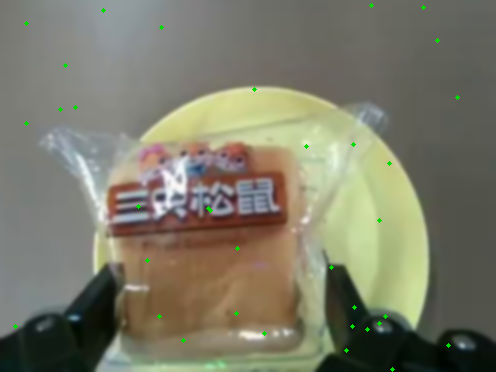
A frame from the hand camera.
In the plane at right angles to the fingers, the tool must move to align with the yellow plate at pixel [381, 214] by 9 cm right and 0 cm up.
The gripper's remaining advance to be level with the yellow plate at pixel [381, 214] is 8 cm.
